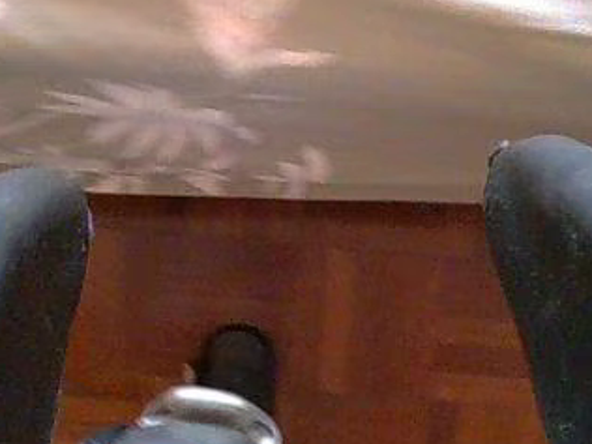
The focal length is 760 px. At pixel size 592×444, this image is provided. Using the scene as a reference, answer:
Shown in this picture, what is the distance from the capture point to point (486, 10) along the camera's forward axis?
240mm

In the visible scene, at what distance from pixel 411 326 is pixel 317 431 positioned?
130 mm

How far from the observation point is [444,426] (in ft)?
2.223

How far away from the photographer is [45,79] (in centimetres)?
29.1

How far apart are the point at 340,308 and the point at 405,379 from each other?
8.9cm

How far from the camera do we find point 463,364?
0.675 metres

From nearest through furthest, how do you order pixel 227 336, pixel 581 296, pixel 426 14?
1. pixel 581 296
2. pixel 426 14
3. pixel 227 336

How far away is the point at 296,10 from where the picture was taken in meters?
0.245

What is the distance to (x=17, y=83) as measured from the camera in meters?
0.296

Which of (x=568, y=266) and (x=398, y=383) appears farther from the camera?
(x=398, y=383)

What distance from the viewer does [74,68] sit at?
0.281 meters

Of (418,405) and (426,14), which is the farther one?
(418,405)

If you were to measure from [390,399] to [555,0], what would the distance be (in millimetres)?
498

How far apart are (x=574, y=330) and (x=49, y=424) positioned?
0.057m

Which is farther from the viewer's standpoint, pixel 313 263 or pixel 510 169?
pixel 313 263

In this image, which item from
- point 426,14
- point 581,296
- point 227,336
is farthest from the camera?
point 227,336

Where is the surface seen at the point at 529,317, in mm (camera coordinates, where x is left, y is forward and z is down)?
(-27, 87, 11)

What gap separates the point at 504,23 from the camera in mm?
243

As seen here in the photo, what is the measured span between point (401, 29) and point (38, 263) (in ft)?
0.634

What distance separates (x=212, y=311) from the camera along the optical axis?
674mm

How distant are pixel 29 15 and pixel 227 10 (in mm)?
69

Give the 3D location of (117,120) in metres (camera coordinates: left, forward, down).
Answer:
(0.079, 0.331, -0.044)

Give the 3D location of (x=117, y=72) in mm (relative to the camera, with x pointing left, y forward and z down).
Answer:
(67, 282, -56)
